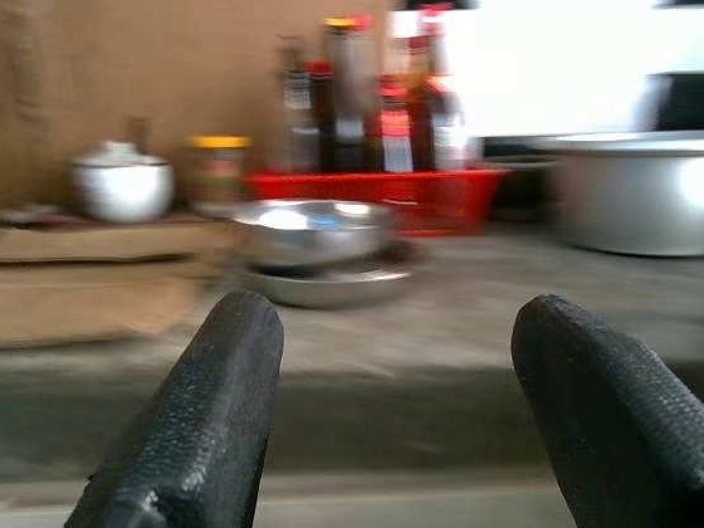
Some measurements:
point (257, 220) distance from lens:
45.9 cm
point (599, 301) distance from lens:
39.9 cm
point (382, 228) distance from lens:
41.7 cm
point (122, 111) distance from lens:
80.0 cm
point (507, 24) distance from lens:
80.4 cm
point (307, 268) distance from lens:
40.6 cm
